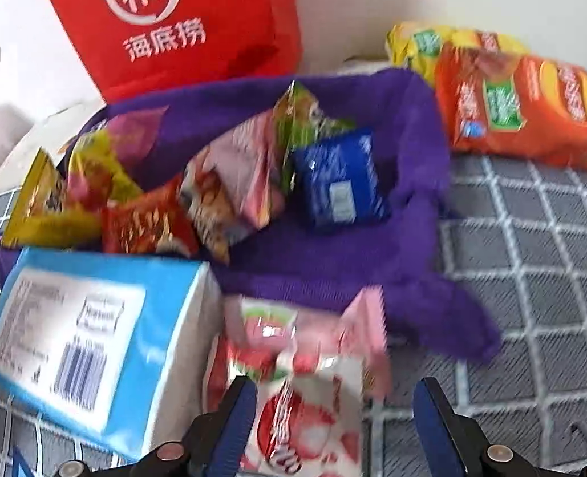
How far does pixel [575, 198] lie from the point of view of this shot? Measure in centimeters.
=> about 20 centimeters
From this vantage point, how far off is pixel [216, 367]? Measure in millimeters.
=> about 139 millimeters
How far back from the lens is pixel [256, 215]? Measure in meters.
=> about 0.18 meters
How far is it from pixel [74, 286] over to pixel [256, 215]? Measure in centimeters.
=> about 10 centimeters
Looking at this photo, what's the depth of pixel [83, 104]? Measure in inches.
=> about 18 inches
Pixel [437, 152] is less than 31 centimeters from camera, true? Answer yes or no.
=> yes
